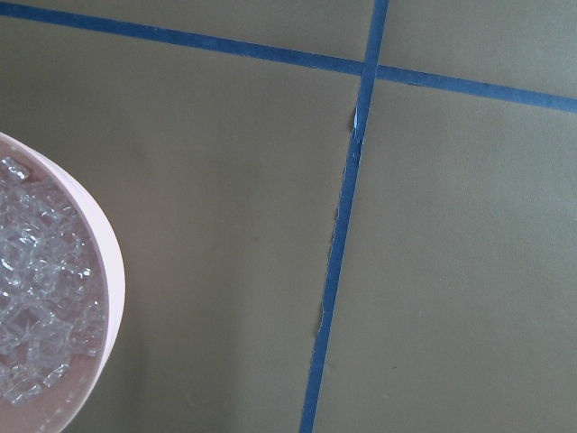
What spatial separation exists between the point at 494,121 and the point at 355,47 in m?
0.119

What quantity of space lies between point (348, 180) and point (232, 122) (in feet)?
0.324

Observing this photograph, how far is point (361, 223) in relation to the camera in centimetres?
32.0

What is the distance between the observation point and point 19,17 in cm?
31.0

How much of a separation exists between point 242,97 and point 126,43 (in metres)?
0.095

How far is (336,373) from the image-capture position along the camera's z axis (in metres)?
0.327

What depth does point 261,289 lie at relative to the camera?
32.2 cm

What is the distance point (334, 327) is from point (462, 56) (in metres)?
0.227

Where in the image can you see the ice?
(36,299)

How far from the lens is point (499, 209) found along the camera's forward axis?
12.60 inches

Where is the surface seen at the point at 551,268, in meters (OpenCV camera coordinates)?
(0.203, 0.041, 0.323)

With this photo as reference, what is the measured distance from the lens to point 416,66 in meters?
0.313

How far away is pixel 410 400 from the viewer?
0.328 meters

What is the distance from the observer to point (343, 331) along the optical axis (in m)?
0.325

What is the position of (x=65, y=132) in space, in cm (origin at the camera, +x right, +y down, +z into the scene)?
(-16.9, -6.3, 31.4)
